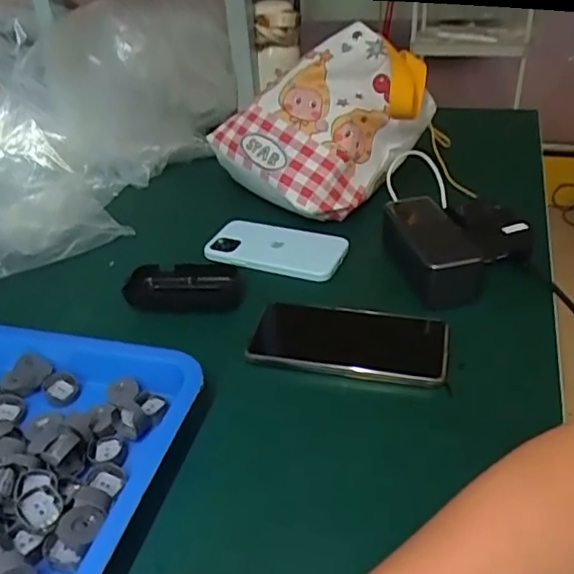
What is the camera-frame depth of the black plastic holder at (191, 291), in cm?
57.4
